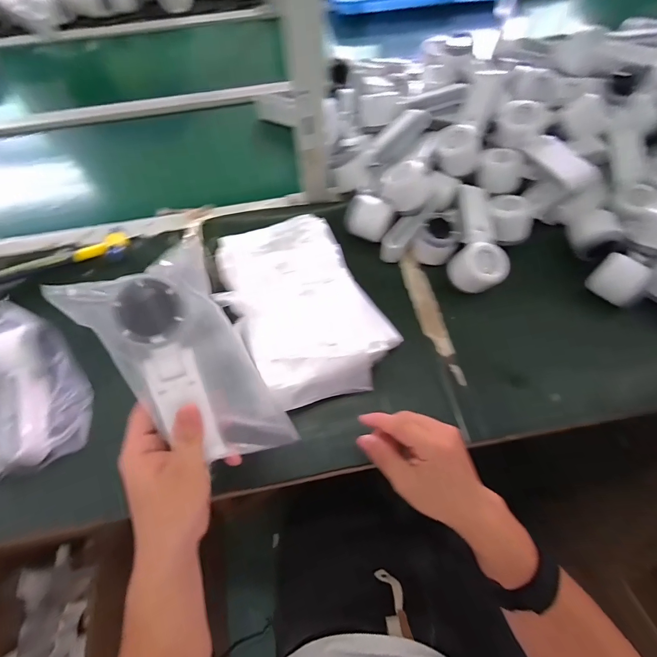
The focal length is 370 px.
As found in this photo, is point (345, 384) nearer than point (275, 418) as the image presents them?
No

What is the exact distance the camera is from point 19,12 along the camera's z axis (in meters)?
0.850

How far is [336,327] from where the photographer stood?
44.7 centimetres

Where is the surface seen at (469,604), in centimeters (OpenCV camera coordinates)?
(17.7, 34.6, 45.8)

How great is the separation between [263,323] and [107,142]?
79.00 inches

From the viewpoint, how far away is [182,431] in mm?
293

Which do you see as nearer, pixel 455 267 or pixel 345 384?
pixel 345 384

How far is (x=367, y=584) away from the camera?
0.499 metres

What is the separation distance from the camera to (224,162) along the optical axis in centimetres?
206.5

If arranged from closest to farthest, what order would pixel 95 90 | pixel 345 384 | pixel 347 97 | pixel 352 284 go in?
pixel 345 384 < pixel 352 284 < pixel 347 97 < pixel 95 90

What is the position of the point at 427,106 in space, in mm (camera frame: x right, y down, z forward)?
(165, -372, 613)

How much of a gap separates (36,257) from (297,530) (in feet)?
1.949

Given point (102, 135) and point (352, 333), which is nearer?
point (352, 333)

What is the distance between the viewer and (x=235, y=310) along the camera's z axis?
455 millimetres

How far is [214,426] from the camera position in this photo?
1.040 feet

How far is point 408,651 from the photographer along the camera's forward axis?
1.383ft

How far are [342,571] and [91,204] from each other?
2.391 meters

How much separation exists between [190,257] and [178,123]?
200.3 cm

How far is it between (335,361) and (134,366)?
0.711ft

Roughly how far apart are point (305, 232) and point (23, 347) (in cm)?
37.8

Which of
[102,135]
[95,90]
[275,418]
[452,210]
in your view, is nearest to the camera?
[275,418]

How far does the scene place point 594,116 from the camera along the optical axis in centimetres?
52.5

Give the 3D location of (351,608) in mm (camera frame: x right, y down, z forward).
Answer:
(30, 374, 488)
